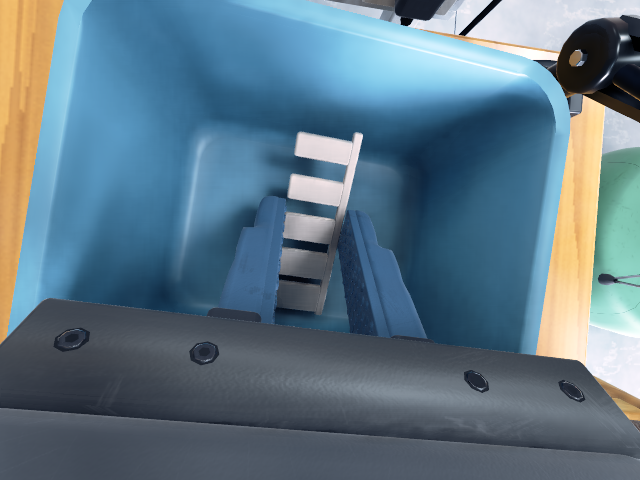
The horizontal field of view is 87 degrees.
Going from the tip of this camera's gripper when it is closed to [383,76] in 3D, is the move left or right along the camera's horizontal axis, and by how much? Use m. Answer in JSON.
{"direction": "right", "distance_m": 0.026}

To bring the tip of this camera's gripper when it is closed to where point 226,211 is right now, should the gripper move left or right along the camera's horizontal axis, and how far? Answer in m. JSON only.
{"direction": "left", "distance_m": 0.044}

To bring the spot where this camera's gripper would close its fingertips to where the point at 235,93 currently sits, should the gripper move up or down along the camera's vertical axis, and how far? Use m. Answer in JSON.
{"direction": "up", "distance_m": 0.054}

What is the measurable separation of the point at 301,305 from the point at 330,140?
0.080 m

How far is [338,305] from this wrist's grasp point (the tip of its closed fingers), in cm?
5.1

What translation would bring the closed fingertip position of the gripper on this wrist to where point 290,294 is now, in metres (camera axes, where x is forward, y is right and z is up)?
(0.012, -0.011, -0.034)

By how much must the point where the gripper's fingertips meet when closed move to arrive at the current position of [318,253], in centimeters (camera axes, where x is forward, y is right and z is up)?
(0.5, 0.3, -1.4)

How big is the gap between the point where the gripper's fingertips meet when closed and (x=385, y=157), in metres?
0.058

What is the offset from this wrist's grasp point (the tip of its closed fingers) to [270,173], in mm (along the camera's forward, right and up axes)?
(20, -22, 26)

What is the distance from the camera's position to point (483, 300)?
0.128 metres

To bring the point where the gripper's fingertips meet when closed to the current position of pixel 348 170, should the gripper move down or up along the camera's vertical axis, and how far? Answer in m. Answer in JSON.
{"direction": "up", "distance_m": 0.022}

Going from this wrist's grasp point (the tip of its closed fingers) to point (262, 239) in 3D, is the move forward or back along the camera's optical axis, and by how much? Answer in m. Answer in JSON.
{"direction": "back", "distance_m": 0.040}

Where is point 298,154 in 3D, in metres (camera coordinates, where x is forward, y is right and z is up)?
(0.139, -0.009, 0.035)

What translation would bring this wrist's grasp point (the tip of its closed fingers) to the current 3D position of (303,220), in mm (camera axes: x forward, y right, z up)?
(-2, -4, 1)

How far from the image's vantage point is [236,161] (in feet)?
0.557

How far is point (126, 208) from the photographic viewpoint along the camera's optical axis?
0.123 m

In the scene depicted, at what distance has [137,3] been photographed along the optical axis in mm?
99

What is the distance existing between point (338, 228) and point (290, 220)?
2.2cm

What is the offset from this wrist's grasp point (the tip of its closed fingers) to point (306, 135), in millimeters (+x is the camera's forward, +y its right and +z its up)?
(-16, -2, 35)

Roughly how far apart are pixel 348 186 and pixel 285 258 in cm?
4.4
